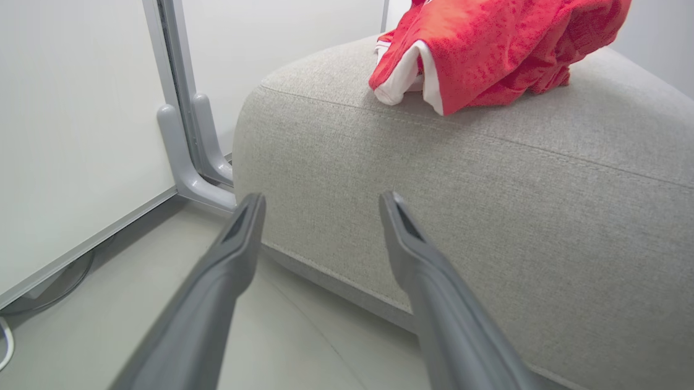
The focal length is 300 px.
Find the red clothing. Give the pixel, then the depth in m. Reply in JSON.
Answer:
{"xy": [491, 33], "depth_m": 0.202}

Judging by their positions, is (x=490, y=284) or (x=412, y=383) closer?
(x=490, y=284)

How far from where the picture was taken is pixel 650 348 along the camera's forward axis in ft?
0.818

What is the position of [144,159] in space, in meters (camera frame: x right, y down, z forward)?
(-0.362, -0.064, 0.514)

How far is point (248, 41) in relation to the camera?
25.57 inches

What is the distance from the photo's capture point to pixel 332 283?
16.54 inches

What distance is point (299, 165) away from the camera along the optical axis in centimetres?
33.6

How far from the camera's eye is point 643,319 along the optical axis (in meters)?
0.241

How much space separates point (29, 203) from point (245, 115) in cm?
32.1

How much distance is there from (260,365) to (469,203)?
35.0 centimetres

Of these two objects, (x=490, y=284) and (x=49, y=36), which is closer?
(x=490, y=284)

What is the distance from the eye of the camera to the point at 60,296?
0.455 m

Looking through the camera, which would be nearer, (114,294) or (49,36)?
(49,36)

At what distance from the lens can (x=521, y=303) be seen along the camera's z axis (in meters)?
0.285

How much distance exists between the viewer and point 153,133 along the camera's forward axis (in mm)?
514

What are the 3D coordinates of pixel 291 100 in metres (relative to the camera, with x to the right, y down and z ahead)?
(-0.063, -0.108, 0.335)

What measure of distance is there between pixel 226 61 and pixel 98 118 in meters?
0.281

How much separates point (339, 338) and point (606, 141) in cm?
39.7
